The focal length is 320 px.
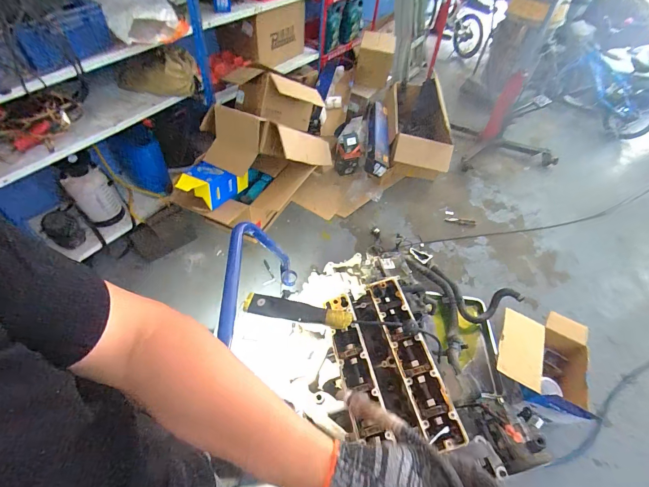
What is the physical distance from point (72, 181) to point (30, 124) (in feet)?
1.04

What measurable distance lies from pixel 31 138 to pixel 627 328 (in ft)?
9.71

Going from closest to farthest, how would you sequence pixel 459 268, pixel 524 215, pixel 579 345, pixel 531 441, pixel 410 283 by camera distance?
pixel 531 441 < pixel 410 283 < pixel 579 345 < pixel 459 268 < pixel 524 215

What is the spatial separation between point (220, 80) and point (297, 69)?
2.888 feet

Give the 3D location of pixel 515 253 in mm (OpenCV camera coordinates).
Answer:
(1196, 63, 1983)

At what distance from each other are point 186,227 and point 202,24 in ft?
3.45

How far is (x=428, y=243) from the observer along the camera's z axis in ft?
6.68

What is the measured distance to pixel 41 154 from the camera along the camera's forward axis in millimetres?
1223

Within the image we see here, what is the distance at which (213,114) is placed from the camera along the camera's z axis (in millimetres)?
1583

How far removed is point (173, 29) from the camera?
1367 mm

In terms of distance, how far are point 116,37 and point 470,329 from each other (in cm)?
204.2

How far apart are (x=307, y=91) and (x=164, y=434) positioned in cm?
171.1

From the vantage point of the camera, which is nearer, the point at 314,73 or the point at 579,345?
the point at 579,345

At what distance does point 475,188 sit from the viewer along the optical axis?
254.0cm

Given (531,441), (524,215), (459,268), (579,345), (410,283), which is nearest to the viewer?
(531,441)

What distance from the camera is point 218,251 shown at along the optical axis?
177.9cm

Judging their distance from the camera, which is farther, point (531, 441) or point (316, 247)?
point (316, 247)

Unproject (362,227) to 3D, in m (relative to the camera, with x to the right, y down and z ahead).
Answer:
(0.248, -0.103, 2.055)

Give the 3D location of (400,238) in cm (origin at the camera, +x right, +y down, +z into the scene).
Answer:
(43.4, -2.9, 181.3)

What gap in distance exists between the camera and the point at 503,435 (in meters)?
0.80

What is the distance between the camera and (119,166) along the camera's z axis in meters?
1.74

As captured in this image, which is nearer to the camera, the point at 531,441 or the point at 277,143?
the point at 531,441

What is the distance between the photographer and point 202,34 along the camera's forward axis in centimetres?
160.6
